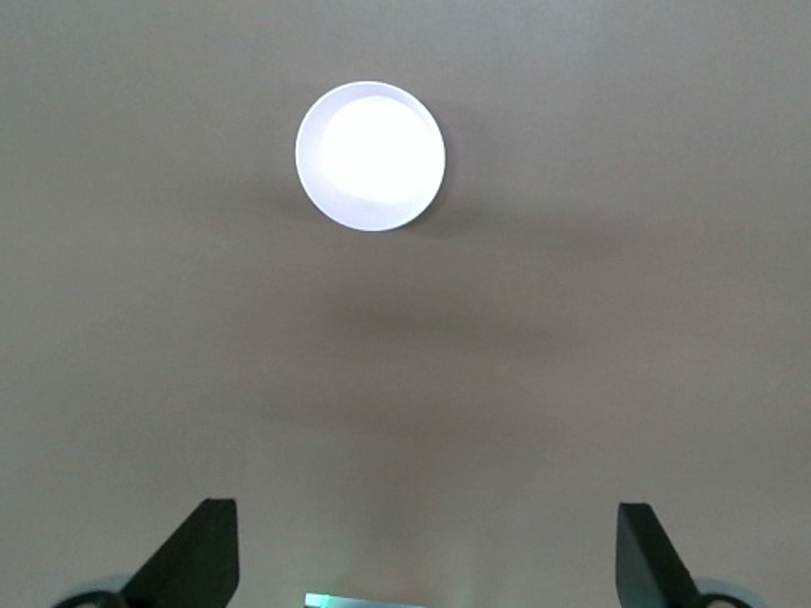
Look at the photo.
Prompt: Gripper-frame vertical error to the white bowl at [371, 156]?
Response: 12.6 cm up.

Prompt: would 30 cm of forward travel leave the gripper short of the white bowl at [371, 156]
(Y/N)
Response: Y.

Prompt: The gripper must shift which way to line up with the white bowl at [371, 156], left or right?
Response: Left.

